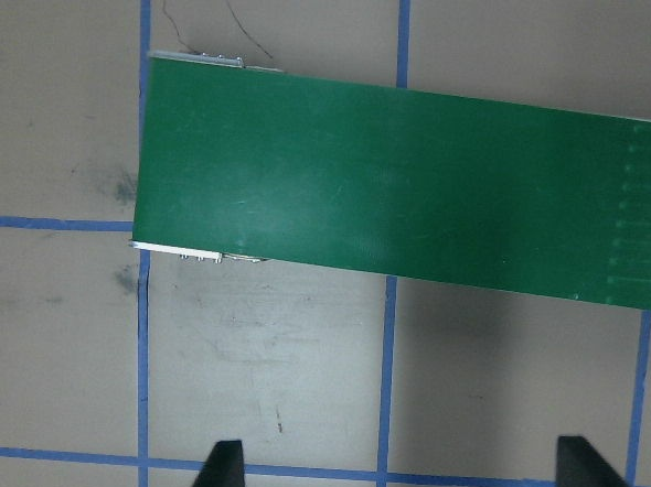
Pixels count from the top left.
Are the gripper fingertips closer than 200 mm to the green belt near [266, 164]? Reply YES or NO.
NO
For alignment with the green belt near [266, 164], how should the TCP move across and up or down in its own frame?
86 mm left / 113 mm up
